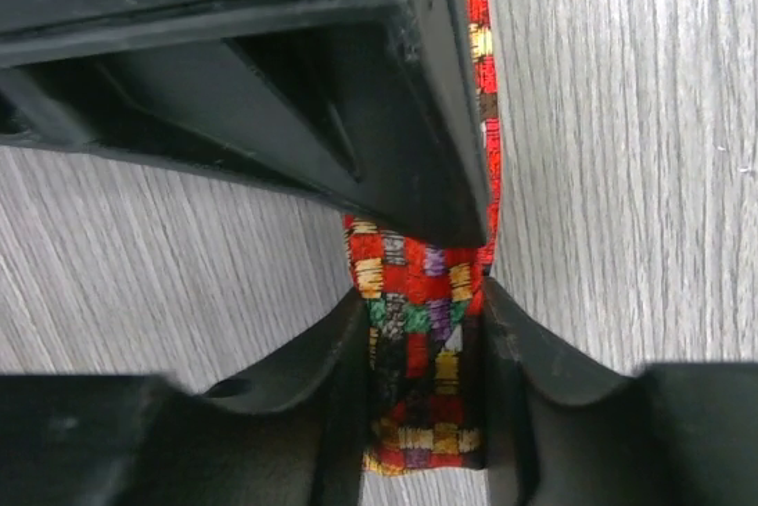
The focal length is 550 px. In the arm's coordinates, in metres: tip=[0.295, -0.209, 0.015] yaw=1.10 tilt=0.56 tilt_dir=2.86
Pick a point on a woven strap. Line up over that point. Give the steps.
Woven strap: pixel (421, 290)
Where the gripper would land: (431, 284)
Offset right in the image: about 0.001 m
Offset up in the image: about 0.013 m
Image right, in the arm's axes = (cos(yaw), sin(yaw)) = (cos(1.10), sin(1.10)) = (0.454, 0.891)
Image up, in the arm's axes = (-sin(yaw), cos(yaw)) = (-0.891, 0.454)
Move = offset right * image right + offset up * image up = 0.001 * (0.454, 0.891) + 0.013 * (-0.891, 0.454) = (-0.011, 0.007) m
Target = tip + move = (0.295, -0.209) + (-0.011, 0.007) = (0.284, -0.202) m
Distance to move = sqrt((-0.011)^2 + 0.007^2) = 0.013 m
Lined up before the move (within 0.02 m)? 0.013 < 0.02, so yes
